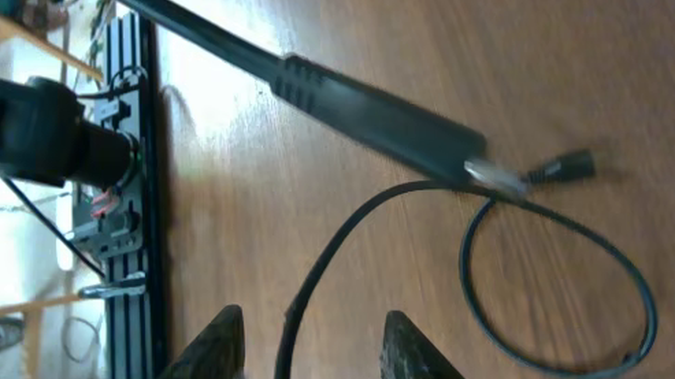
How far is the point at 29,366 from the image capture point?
1.65m

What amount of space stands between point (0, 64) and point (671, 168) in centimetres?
278.8

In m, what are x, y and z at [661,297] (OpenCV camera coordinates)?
(0.209, 0.070, 0.298)

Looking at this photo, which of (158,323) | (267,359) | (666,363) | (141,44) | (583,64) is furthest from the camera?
(141,44)

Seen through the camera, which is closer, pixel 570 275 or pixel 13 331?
pixel 570 275

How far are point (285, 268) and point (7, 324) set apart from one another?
189.3 cm

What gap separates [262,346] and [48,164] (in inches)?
9.33

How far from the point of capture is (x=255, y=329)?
0.40 metres

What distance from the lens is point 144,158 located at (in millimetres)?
468

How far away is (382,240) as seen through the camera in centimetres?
37.4

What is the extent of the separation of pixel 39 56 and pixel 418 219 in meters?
2.36

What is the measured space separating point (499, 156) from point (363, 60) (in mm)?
153

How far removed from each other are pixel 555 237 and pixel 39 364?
1.95 metres

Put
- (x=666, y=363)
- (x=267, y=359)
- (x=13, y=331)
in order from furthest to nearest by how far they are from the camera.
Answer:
(x=13, y=331) → (x=267, y=359) → (x=666, y=363)

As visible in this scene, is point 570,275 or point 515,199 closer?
point 570,275

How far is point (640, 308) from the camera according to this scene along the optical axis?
0.30 metres

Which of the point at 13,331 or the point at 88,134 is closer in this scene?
the point at 88,134

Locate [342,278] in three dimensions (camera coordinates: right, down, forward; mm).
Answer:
(4, 75, 380)

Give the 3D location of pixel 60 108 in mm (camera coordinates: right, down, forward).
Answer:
(-230, -67, 354)

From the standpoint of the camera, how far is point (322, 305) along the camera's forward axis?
382 millimetres

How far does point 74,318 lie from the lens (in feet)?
5.32

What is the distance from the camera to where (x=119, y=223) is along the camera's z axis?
1.461ft

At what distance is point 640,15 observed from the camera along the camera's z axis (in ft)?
1.10
